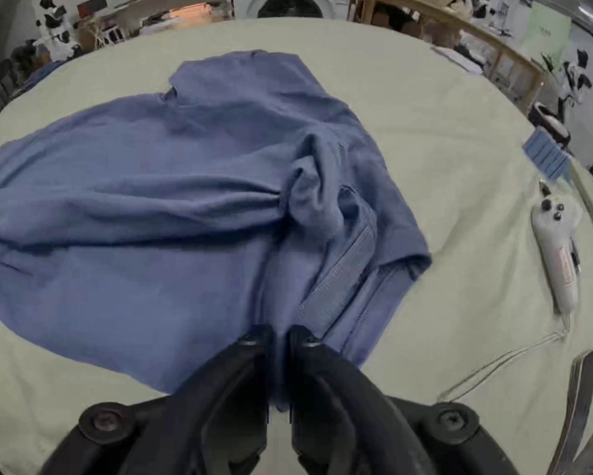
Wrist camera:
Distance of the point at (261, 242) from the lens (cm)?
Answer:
12.5cm
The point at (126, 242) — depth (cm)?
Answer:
11.7cm
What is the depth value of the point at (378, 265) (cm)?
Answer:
12.2cm
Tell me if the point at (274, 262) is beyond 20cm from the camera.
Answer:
no
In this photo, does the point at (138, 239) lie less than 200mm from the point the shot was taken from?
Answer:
yes
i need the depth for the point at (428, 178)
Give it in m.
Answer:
0.180m
